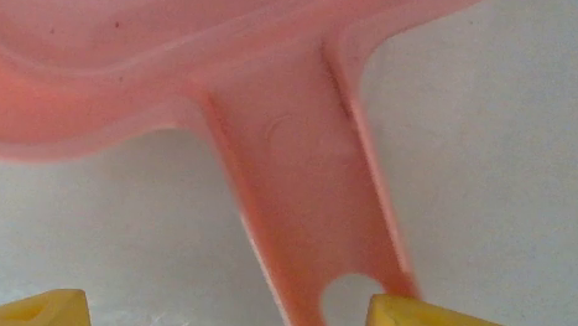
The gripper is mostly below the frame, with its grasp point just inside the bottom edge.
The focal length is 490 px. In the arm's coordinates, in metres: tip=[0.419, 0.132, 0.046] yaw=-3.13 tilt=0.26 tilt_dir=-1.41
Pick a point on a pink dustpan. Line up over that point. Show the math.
Pink dustpan: at (41, 0)
Spot straight below the gripper: (232, 251)
Gap right in the image ≈ -0.043 m
Gap up in the image ≈ 0.061 m
Image right, in the arm's axes = (cos(yaw), sin(yaw)) = (cos(-3.13), sin(-3.13)) = (-1.000, -0.012)
Image up, in the arm's axes = (-sin(yaw), cos(yaw)) = (0.012, -1.000)
Move = gap right × image right + gap up × image up = -0.043 × (-1.000, -0.012) + 0.061 × (0.012, -1.000) = (0.044, -0.060) m
Goal = tip + move = (0.419, 0.132) + (0.044, -0.060) = (0.463, 0.072) m
Length of the move = √(0.044² + (-0.060)²) = 0.074 m
Lined up already (within 0.02 m)? 0.074 ≥ 0.02, so no
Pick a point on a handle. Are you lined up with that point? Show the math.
Handle: at (289, 136)
Spot straight below the gripper: (232, 251)
Gap right in the image ≈ 0.010 m
Gap up in the image ≈ 0.035 m
Image right, in the arm's axes = (cos(yaw), sin(yaw)) = (cos(-3.13), sin(-3.13)) = (-1.000, -0.012)
Image up, in the arm's axes = (-sin(yaw), cos(yaw)) = (0.012, -1.000)
Move = gap right × image right + gap up × image up = 0.010 × (-1.000, -0.012) + 0.035 × (0.012, -1.000) = (-0.010, -0.035) m
Goal = tip + move = (0.419, 0.132) + (-0.010, -0.035) = (0.409, 0.097) m
Length of the move = √((-0.010)² + (-0.035)²) = 0.036 m
Lined up (within 0.02 m)? 0.036 ≥ 0.02, so no
